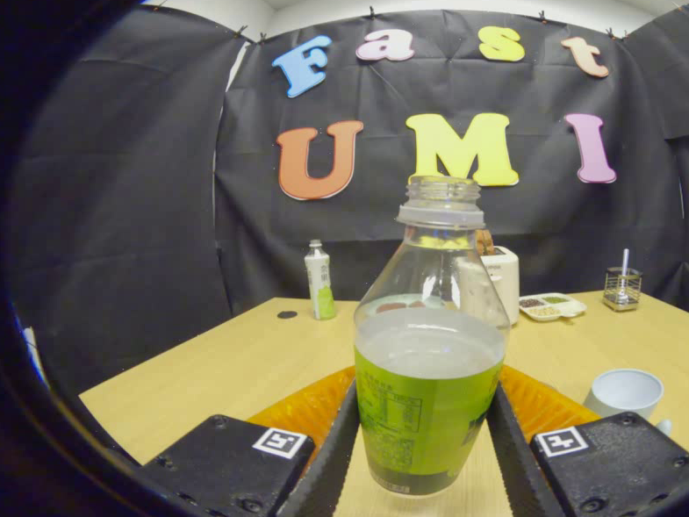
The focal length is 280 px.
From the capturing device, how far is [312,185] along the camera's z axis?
2.934 feet

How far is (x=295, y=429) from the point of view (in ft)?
0.282

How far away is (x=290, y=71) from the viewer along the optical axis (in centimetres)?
89.0

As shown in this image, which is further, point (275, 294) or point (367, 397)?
point (275, 294)

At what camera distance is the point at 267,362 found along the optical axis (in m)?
0.440

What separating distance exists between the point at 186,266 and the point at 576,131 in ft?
4.541

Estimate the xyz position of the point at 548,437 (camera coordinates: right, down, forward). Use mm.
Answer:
(54, 64, 50)

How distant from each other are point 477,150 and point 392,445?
2.881 feet

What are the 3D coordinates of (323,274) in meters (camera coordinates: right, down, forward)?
(-0.051, 0.042, 0.668)

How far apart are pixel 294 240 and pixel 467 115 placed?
0.727m

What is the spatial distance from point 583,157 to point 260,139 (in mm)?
1118

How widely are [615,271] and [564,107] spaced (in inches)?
26.19

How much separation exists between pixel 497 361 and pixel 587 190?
0.898m

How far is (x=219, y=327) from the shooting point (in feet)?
2.031

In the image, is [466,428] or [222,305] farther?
[222,305]

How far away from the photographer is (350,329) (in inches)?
23.09

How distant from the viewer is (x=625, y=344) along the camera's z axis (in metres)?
0.273

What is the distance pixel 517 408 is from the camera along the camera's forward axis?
0.079 m

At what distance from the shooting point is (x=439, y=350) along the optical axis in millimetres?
84

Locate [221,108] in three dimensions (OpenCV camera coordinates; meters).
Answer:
(-0.561, -0.674, 0.920)

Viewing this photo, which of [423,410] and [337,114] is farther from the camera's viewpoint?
[337,114]
